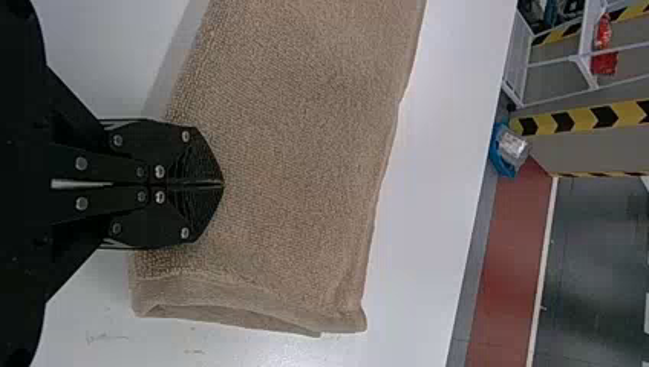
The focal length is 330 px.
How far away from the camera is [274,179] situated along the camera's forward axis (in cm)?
22.2

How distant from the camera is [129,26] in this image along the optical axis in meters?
0.173

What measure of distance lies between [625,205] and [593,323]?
59.78 inches

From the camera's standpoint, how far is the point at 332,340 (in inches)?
9.90

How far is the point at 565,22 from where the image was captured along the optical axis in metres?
2.166

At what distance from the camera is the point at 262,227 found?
0.215 meters

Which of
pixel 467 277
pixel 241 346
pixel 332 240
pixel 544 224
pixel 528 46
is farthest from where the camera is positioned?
pixel 544 224

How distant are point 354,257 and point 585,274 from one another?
3.599 metres

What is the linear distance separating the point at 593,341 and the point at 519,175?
211.4cm

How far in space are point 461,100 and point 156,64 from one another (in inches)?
11.75

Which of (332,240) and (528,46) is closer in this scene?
(332,240)

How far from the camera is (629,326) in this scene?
3623mm

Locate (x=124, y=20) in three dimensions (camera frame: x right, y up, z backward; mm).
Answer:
(-107, 85, -172)

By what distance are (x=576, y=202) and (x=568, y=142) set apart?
3.577ft

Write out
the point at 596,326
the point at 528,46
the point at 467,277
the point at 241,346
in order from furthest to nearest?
1. the point at 596,326
2. the point at 528,46
3. the point at 467,277
4. the point at 241,346

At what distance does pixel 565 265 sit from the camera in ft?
8.749

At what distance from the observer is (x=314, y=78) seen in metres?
0.240

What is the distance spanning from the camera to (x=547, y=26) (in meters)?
2.241

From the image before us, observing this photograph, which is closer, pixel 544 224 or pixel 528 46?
pixel 528 46

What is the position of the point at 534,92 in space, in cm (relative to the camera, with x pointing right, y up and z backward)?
(130.1, 56.8, -208.7)

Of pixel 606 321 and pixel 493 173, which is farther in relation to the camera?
pixel 606 321

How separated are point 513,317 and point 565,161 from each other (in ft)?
3.656

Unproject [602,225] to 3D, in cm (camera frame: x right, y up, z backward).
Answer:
(269.9, -43.1, -325.7)
